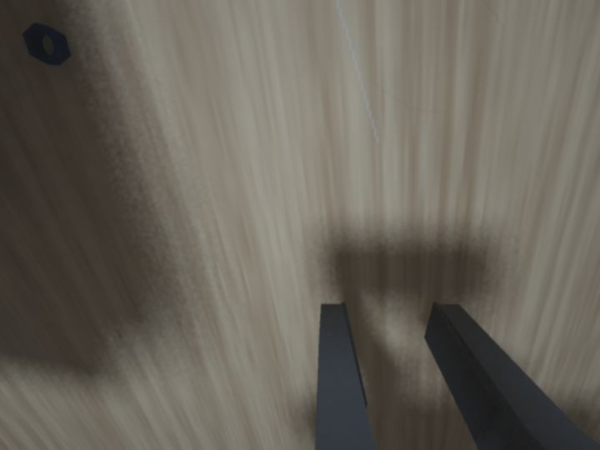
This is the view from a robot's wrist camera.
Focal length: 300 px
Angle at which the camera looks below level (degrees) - 65°
